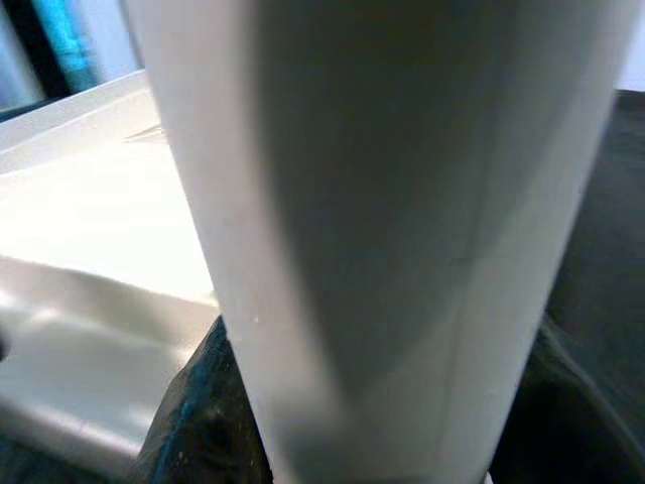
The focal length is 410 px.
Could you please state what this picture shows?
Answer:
The picture shows a close, blurred view of a smooth, pale, tapered object between dark gripper parts, with a shiny whitish object to its left.
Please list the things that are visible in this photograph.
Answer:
Pale tapered object, shiny whitish tray-like object, dark gripper parts, dark surface
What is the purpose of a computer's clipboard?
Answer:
It temporarily holds copied or cut data so that the data can be pasted elsewhere.
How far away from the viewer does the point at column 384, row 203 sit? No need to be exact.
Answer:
By my estimate, the point at column 384, row 203 is 5 centimeters from the camera.
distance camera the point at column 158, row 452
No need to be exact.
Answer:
The estimated depth of the point at column 158, row 452 from the camera is 6 centimeters.
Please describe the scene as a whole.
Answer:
A smooth whitish object that narrows towards the bottom fills the middle of the view, with a broad grey shadow across it. Dark parts, apparently those of the gripper, appear on both sides of its lower end. A brightly lit, shiny whitish tray-like object lies to the left, and a dark surface is on the right.
